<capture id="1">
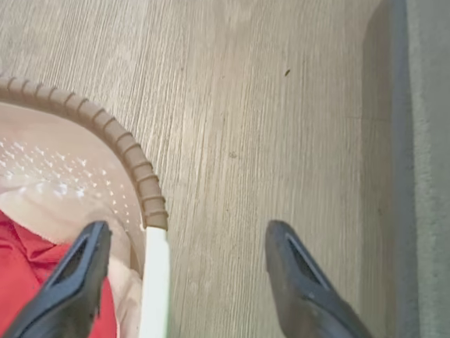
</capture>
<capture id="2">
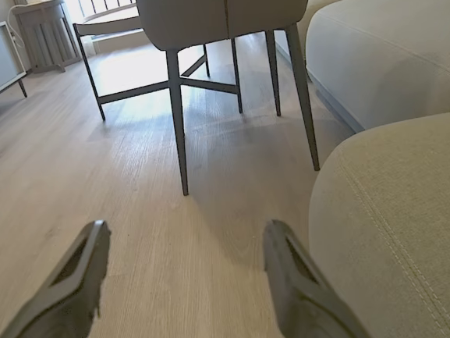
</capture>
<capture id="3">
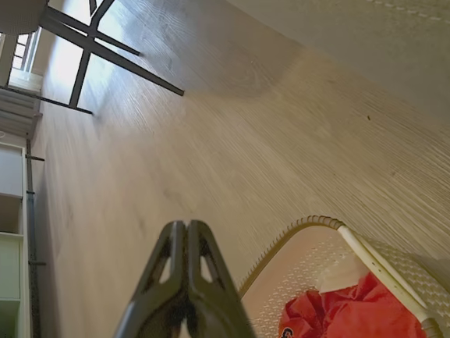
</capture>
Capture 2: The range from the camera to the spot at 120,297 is 81.1 centimetres.
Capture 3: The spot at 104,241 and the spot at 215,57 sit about 83.7 centimetres from each other.
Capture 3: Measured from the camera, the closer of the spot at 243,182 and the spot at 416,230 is the spot at 416,230.
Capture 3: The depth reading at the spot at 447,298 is 41.1 centimetres.
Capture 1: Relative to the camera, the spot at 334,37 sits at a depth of 40.2 centimetres.
